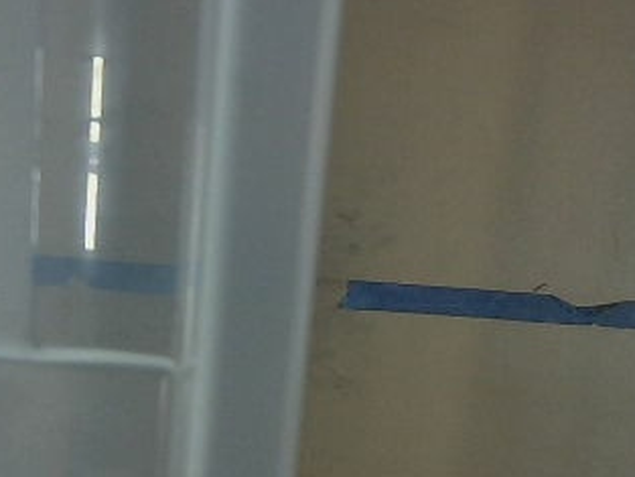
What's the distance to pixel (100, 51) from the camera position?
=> 29.9 cm
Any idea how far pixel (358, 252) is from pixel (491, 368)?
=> 6.3 cm
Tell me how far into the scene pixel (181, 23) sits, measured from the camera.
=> 29.7 cm
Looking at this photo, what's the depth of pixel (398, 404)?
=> 32.6 cm
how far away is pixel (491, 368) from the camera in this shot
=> 32.5 cm
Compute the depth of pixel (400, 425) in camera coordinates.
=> 32.8 cm
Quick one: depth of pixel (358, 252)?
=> 31.4 cm
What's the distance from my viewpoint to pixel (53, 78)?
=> 30.0 cm
